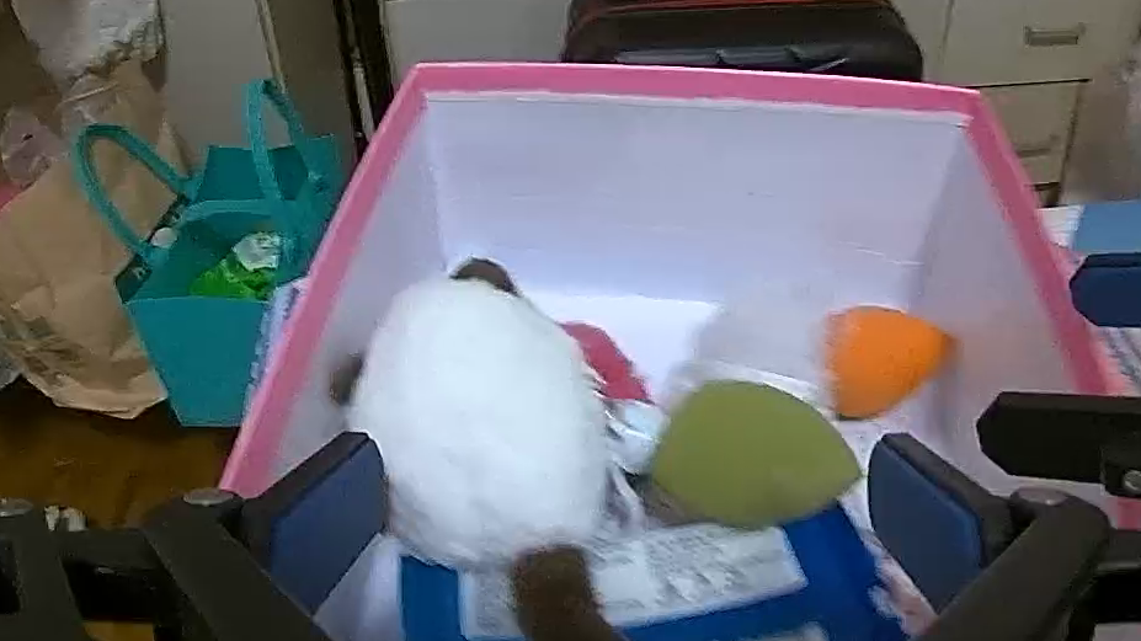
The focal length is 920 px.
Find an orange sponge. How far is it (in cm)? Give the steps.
Location: (883, 353)
Opposite edges: (888, 308), (888, 410)
Size in the image = 410 - 308 = 102 px
Actual size ≈ 3.6 cm
Distance = focal length × actual size / size in the image = 920 × 3.6 / 102 = 32.5 cm
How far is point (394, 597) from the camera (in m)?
0.234
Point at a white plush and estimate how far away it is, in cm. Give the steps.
Location: (479, 404)
Opposite edges: (445, 280), (510, 559)
Size in the image = √((510 - 445)² + (559 - 280)²) = 286 px
Actual size ≈ 7.5 cm
Distance = focal length × actual size / size in the image = 920 × 7.5 / 286 = 24.1 cm
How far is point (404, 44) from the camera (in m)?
0.997
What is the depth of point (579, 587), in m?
0.209
